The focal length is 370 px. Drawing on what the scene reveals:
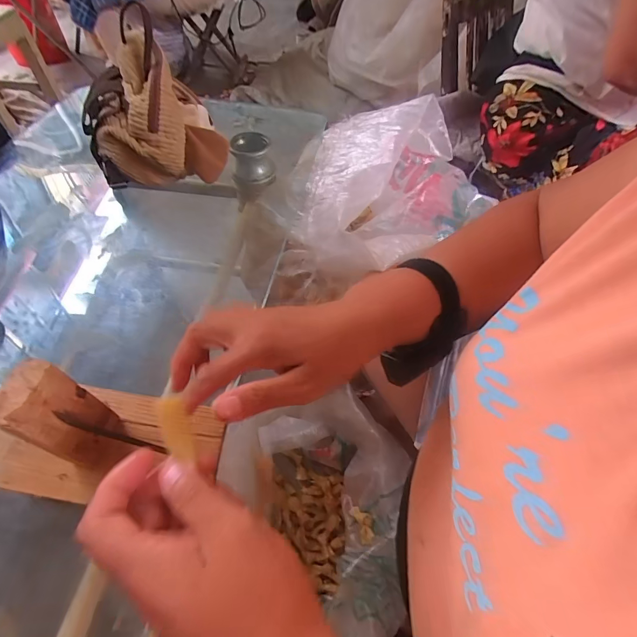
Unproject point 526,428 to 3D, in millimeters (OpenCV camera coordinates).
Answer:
(115, 60, 203)

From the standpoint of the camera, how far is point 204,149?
50.4 cm

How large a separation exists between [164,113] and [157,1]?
1228 millimetres

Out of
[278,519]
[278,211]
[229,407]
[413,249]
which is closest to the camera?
[229,407]

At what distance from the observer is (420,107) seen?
0.523m

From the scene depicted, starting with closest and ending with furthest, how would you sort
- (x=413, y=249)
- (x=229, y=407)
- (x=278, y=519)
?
(x=229, y=407)
(x=413, y=249)
(x=278, y=519)

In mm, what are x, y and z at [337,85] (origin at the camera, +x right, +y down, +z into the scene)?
(72, -898, 1417)

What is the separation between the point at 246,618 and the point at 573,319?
219 mm

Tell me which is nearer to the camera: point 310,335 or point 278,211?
point 310,335

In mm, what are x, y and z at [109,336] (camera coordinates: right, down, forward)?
(-221, 19, 388)

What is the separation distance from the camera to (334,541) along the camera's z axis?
65.1 centimetres

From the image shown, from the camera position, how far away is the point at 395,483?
53.8 centimetres

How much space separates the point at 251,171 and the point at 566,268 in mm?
505

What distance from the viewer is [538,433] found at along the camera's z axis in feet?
0.644

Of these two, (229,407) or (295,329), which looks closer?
(229,407)

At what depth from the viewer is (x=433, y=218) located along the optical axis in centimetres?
48.7

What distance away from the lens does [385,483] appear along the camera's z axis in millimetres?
539

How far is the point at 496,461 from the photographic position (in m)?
0.212

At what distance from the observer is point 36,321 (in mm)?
400

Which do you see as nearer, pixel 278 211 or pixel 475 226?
pixel 475 226

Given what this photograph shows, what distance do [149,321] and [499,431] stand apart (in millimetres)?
349

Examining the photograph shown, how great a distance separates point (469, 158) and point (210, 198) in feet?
2.148

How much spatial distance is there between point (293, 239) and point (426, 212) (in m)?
0.184
